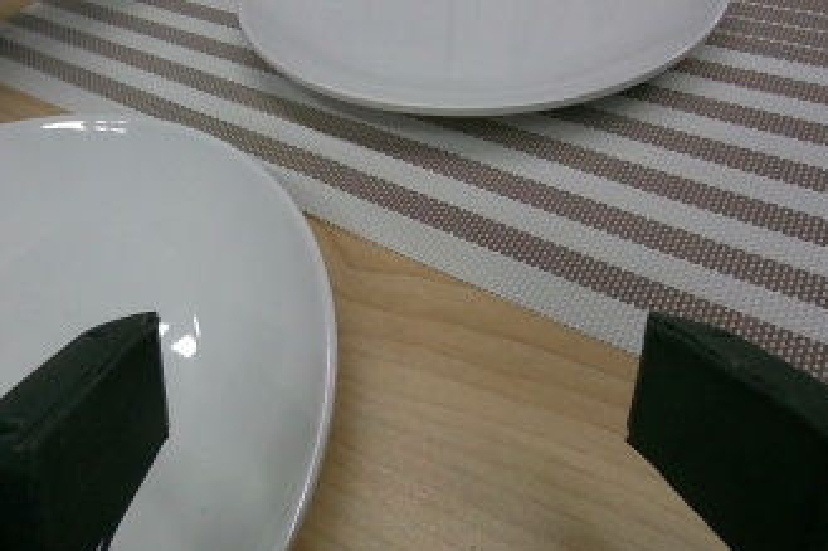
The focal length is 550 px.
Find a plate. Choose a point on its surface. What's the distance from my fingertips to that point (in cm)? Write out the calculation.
Where the fingertips would meet: pixel (394, 333), depth: about 11.2 cm
Plate: pixel (431, 56), depth: about 22.1 cm
Forward = object depth - fingertip depth = 22.1 - 11.2 = 10.9 cm
Right of the fingertips: about 2.4 cm
Down from the fingertips: about -10.6 cm
Total distance = sqrt(forward^2 + right^2 + down^2) = sqrt(10.9^2 + 2.4^2 + (-10.6)^2) = 15.4 cm
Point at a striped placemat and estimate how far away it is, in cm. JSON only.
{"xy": [680, 197], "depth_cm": 17.0}
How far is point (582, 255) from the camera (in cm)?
16.1
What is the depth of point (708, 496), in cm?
7.8
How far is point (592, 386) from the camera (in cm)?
13.8
